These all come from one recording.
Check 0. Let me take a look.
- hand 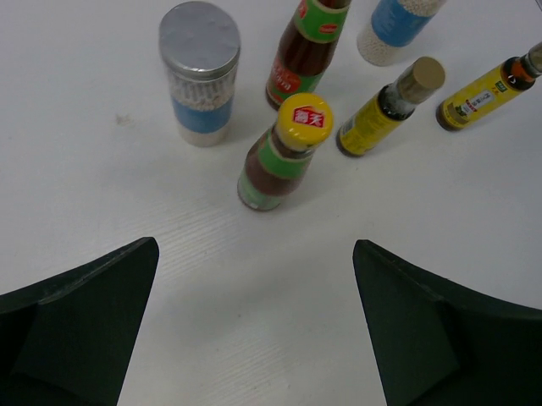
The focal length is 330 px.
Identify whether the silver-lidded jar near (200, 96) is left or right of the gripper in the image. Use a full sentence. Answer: Compared with the jaws, the silver-lidded jar near (200, 96) is off to the left.
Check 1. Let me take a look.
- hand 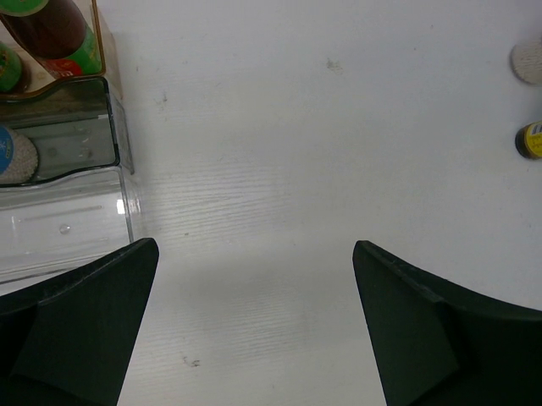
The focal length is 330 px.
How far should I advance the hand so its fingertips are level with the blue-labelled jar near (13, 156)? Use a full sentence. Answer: Along the gripper's pointing direction, the blue-labelled jar near (13, 156) lies ahead of the fingertips by 5.3 inches.
